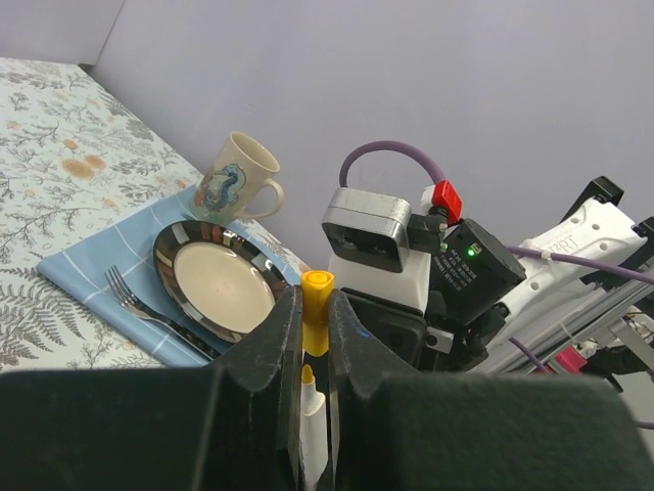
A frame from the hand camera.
What is the distance between the yellow-orange pen cap seen at (x=318, y=307) and pixel (x=140, y=346), measured point to point? [cm] Reply in plain English. The vector from the yellow-orange pen cap seen at (x=318, y=307) to pixel (x=140, y=346) has a length of 33.0cm.
What depth does the camera see the yellow-orange pen cap seen at (x=318, y=307) at? [cm] Reply in plain English. In this image, the depth of the yellow-orange pen cap seen at (x=318, y=307) is roughly 14.1cm.
Give the depth of pixel (x=603, y=169) relative to the camera. [cm] Reply in plain English. Measured from the camera, pixel (x=603, y=169) is 67.8cm away.
I need to know if pixel (x=522, y=27) is closer than 30cm to the camera. (Y/N) N
depth of pixel (x=435, y=67)
[cm] Reply in plain English. Pixel (x=435, y=67) lies at roughly 67.8cm from the camera.
